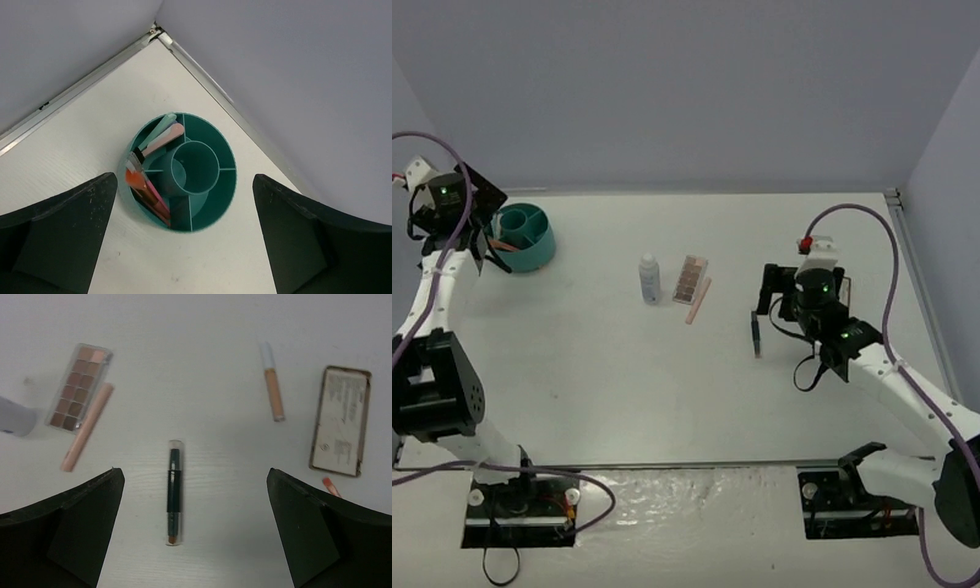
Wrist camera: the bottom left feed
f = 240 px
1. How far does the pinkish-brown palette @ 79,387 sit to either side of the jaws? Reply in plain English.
16.2 cm to the left, approximately.
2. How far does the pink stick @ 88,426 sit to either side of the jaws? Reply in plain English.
14.2 cm to the left, approximately.
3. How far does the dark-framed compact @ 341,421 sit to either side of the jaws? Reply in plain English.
16.8 cm to the right, approximately.
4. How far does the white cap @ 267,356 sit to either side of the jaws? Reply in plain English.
9.2 cm to the right, approximately.
